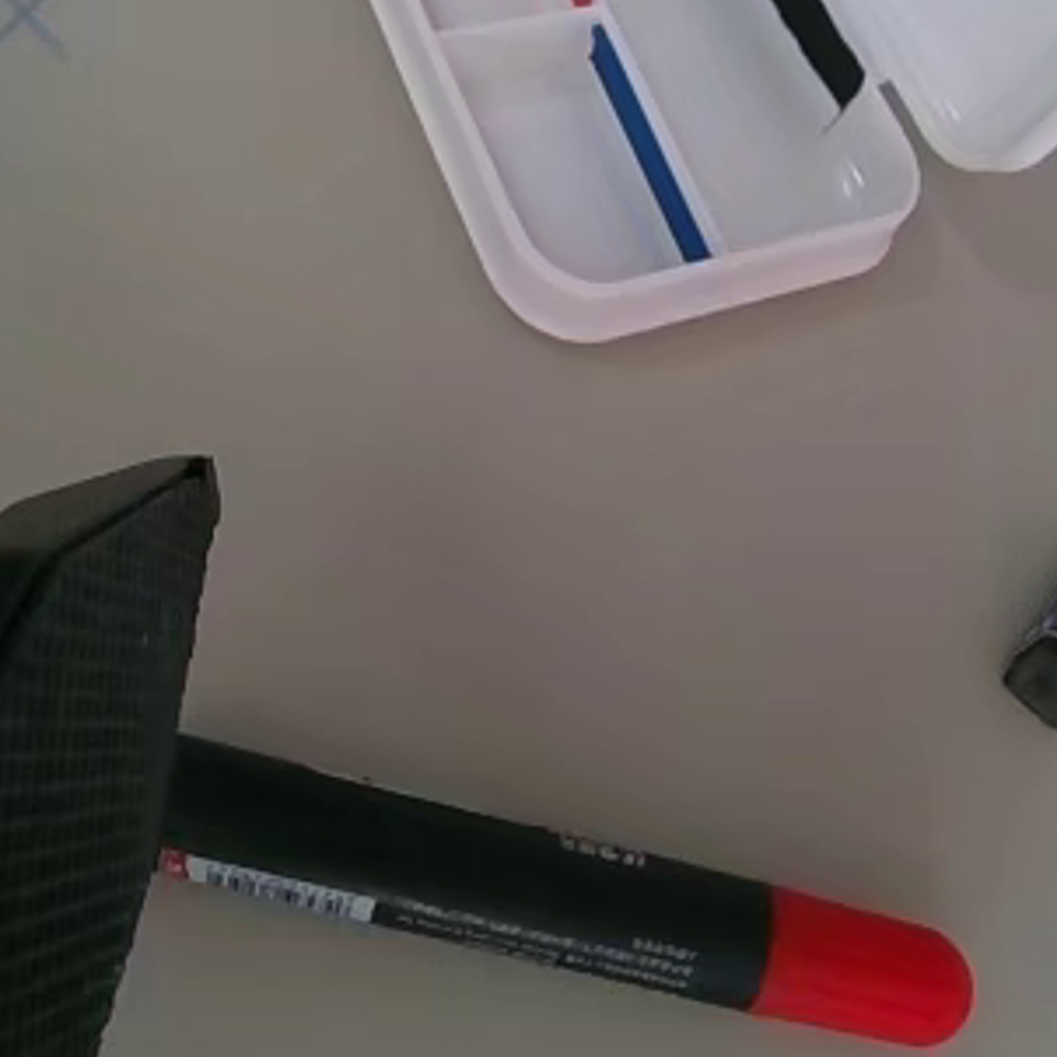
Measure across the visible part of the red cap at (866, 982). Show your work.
Physical size ≈ 1.5 cm
Endpoints: (856, 1032), (879, 919)
Size in pixels = √((879 − 856)² + (1032 − 919)²) = 115 px
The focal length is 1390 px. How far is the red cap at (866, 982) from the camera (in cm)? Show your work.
Distance from the camera = focal length × physical size ÷ size in pixels = 1390 × 1.5 ÷ 115 = 18.1 cm
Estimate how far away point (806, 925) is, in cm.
19.1
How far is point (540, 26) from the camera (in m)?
0.263
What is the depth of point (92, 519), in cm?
8.2
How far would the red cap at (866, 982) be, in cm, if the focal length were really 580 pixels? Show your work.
Distance from the camera = focal length × physical size ÷ size in pixels = 580 × 1.5 ÷ 115 = 7.6 cm
